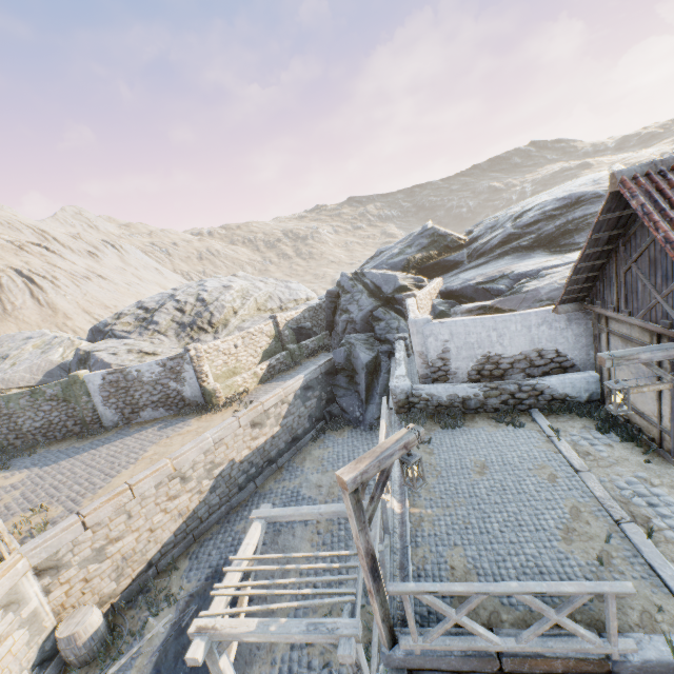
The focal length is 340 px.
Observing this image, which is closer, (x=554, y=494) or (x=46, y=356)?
(x=554, y=494)

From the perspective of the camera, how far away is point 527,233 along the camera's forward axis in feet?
70.1

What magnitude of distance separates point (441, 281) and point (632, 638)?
19.1 meters

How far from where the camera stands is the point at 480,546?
6316 millimetres

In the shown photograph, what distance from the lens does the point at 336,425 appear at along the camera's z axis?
60.7ft

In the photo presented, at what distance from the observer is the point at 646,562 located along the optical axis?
5375 millimetres

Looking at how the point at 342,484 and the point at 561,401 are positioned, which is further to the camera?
the point at 561,401

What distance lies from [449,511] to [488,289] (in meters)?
13.3

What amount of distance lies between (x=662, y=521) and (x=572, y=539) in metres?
1.60

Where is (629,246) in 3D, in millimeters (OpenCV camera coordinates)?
(5938, -1830, 6848)

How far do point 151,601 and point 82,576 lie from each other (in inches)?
85.7

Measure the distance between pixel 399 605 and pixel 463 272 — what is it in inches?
806

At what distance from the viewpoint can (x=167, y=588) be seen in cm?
1106

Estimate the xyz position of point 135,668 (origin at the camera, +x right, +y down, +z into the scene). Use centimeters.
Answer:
(-530, 870, 885)

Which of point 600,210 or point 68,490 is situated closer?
point 600,210

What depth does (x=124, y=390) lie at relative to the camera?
17109 mm

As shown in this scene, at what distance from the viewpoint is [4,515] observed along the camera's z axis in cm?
1142

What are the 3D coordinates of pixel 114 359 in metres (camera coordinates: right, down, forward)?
(-12.83, 1.30, 19.41)

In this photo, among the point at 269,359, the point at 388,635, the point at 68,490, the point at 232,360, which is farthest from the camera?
the point at 269,359

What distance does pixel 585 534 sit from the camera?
19.9 ft

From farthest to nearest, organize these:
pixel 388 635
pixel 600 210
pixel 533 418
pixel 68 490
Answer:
pixel 68 490
pixel 533 418
pixel 600 210
pixel 388 635

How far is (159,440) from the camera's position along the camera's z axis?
14516 millimetres

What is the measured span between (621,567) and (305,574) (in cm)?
827
